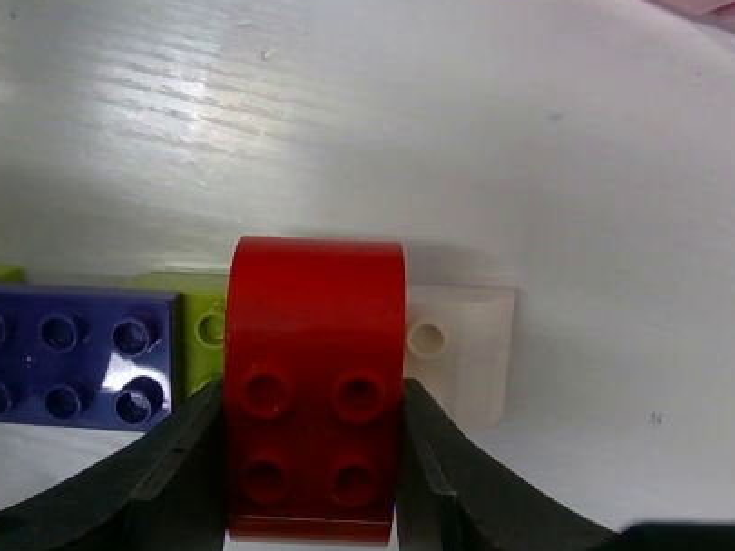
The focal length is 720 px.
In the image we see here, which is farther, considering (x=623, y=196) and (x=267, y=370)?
(x=623, y=196)

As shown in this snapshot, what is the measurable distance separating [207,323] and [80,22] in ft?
0.269

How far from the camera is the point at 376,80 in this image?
17.8 centimetres

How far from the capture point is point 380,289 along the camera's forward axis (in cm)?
12.9

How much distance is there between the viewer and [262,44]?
0.175 metres

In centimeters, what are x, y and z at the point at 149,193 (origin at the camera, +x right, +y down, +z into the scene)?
(-5.5, -2.1, 18.0)

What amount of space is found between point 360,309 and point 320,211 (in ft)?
0.202

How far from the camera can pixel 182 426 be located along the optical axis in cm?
11.1

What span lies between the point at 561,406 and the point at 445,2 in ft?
0.356

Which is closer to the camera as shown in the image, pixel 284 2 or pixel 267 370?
pixel 267 370

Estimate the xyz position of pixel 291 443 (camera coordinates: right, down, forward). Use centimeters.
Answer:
(-1.4, 3.0, 12.7)

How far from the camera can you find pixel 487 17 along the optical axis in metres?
0.176

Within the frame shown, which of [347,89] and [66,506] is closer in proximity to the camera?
[66,506]

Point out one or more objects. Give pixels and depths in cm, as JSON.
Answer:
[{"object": "eight-stud purple-blue brick", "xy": [37, 350], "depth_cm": 15.0}, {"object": "glossy red round-topped brick", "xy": [311, 403], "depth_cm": 12.6}, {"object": "whitish brick", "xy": [461, 350], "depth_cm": 18.1}, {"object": "yellow-green brick", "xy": [202, 318], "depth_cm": 15.4}]

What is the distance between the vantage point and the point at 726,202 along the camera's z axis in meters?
0.186

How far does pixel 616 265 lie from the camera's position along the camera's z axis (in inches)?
7.38

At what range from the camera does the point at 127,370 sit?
0.497 feet

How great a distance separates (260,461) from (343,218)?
76 millimetres
